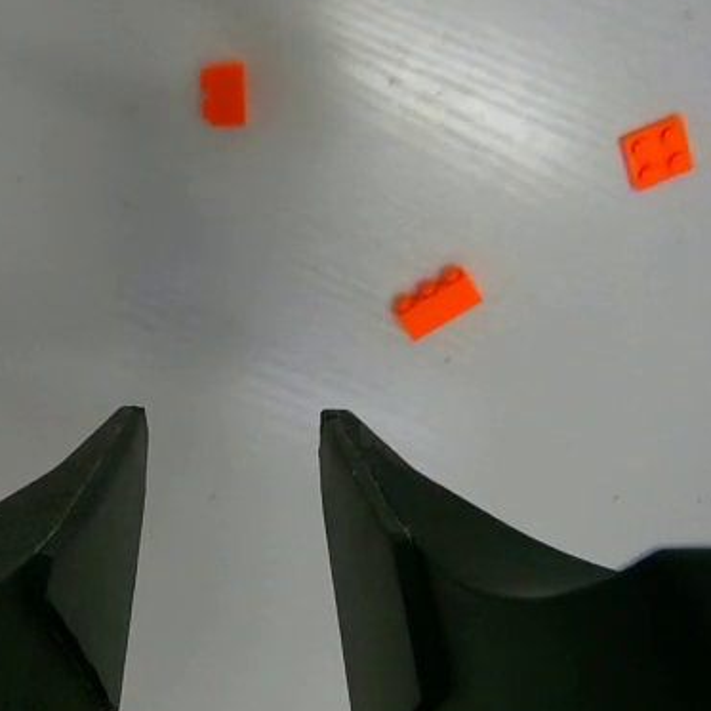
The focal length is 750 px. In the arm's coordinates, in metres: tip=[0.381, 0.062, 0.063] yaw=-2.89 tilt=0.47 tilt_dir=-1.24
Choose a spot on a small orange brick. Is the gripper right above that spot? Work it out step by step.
Small orange brick: pixel (656, 151)
Spot straight below the gripper: (242, 285)
Offset right in the image ≈ 0.112 m
Offset up in the image ≈ 0.041 m
Image right, in the arm's axes = (cos(yaw), sin(yaw)) = (cos(-2.89), sin(-2.89)) = (-0.969, -0.249)
Image up, in the arm's axes = (-sin(yaw), cos(yaw)) = (0.249, -0.969)
Move = offset right · image right + offset up · image up = 0.112 · (-0.969, -0.249) + 0.041 · (0.249, -0.969) = (-0.098, -0.068) m
New position = tip + move = (0.381, 0.062) + (-0.098, -0.068) = (0.283, -0.006) m
Length of the move = √((-0.098)² + (-0.068)²) = 0.119 m
Lined up (within 0.02 m)? 0.119 ≥ 0.02, so no
